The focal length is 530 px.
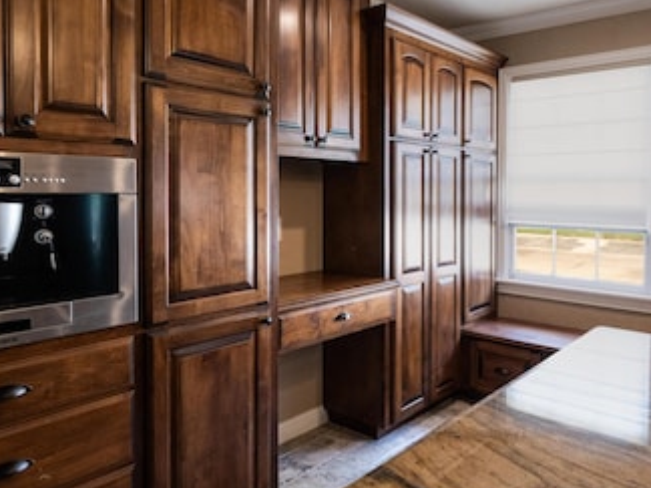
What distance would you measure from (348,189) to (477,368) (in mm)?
1464

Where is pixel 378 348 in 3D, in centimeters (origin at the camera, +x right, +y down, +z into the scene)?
(32, 57, 301)

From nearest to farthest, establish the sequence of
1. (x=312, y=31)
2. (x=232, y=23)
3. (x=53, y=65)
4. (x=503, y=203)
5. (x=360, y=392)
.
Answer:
1. (x=53, y=65)
2. (x=232, y=23)
3. (x=312, y=31)
4. (x=360, y=392)
5. (x=503, y=203)

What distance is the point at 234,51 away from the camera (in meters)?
1.99

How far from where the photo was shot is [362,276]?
301cm

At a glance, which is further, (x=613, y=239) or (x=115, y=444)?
(x=613, y=239)

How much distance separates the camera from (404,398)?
3.12 meters

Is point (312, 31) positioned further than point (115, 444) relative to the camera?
Yes

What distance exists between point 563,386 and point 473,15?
3.07m

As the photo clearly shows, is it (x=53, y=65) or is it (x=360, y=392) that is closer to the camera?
(x=53, y=65)

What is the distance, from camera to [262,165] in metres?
2.13

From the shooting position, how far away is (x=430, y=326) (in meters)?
3.24

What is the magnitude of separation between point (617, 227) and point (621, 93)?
34.5 inches

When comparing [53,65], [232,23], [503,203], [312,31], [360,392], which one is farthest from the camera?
[503,203]

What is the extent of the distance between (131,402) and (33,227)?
607 millimetres

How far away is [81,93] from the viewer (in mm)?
1674

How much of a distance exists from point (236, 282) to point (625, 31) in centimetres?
281

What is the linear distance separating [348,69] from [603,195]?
6.15 ft

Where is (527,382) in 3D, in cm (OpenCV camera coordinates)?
(48, 33, 121)

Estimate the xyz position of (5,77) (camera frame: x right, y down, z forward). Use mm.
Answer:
(-818, -450, 1556)

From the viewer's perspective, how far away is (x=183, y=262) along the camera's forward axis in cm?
194

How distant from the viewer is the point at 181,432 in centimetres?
198

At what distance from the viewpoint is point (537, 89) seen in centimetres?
346
